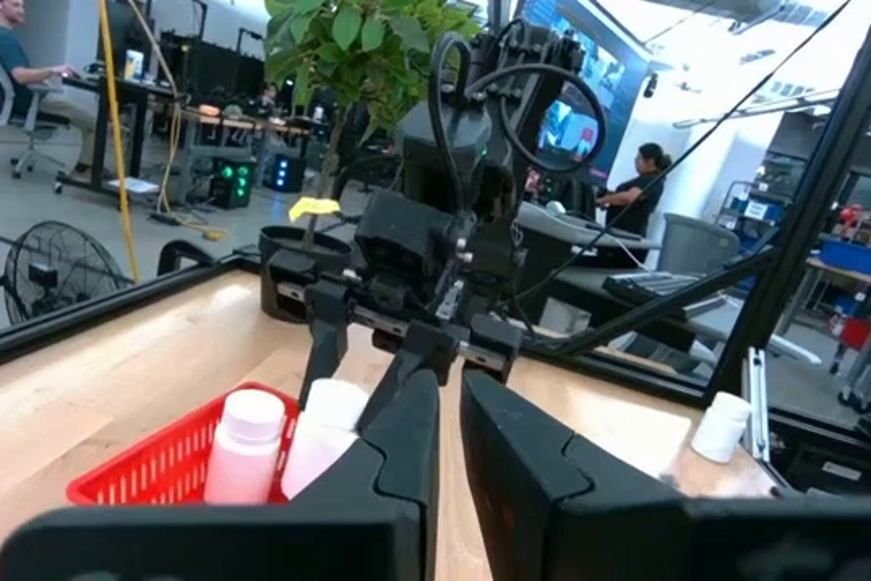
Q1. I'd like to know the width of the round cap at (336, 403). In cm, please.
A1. ~3.2 cm

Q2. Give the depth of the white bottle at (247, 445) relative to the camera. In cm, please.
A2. ~30.6 cm

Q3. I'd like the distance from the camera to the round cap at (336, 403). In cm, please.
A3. ~31.4 cm

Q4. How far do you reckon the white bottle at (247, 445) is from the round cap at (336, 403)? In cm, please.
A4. ~5.7 cm

